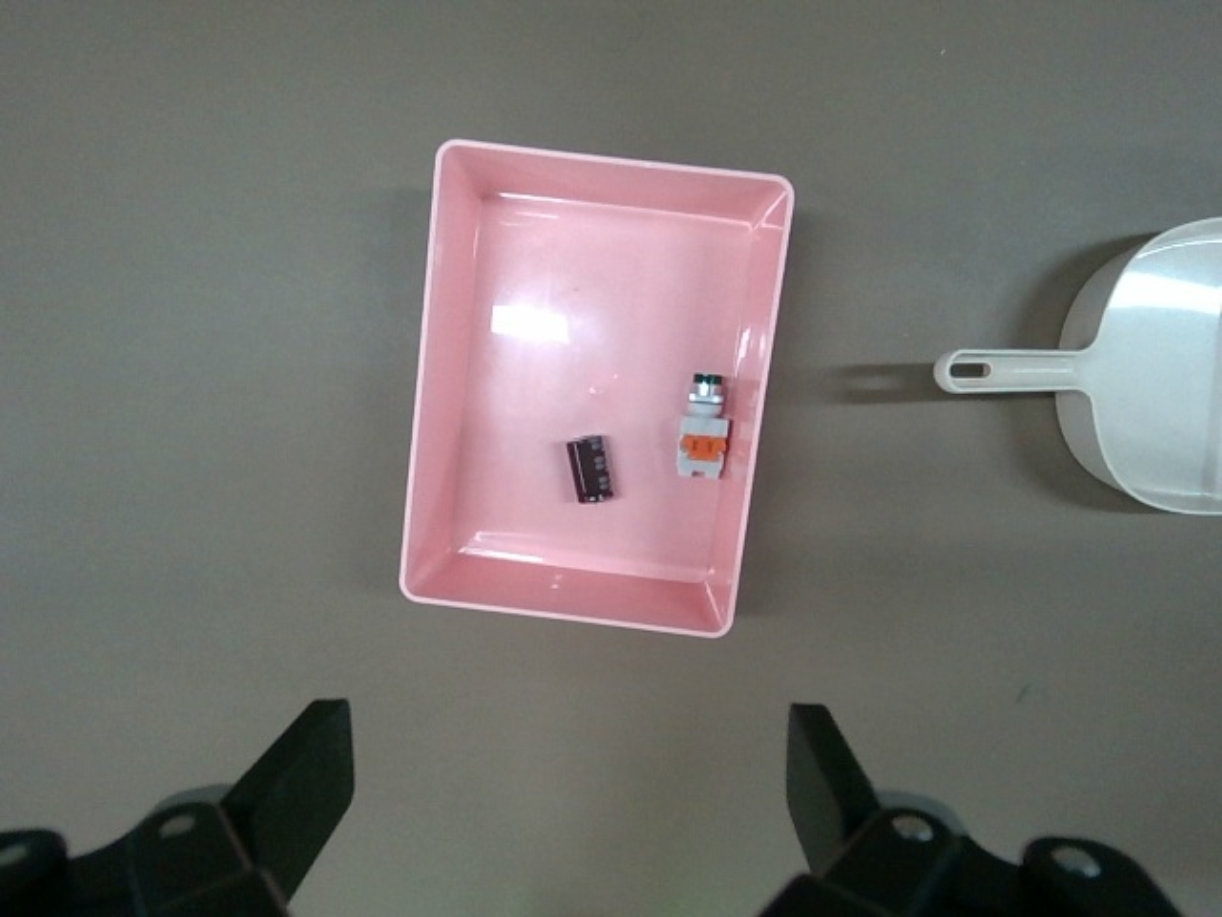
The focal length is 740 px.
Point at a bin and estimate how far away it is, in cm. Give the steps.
Location: (424, 383)
Endpoints: (565, 618), (617, 158)
Apparent size = sqrt((617 - 565)**2 + (618 - 158)**2) = 463 px
Real size ~ 32.2 cm
Depth = focal length * real size / apparent size = 740 * 32.2 / 463 = 51.5 cm
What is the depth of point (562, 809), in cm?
65.2
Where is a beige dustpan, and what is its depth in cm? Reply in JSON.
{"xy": [1154, 373], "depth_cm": 59.9}
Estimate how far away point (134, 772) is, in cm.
65.4
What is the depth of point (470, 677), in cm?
63.9
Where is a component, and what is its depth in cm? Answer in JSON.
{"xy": [701, 436], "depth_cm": 57.9}
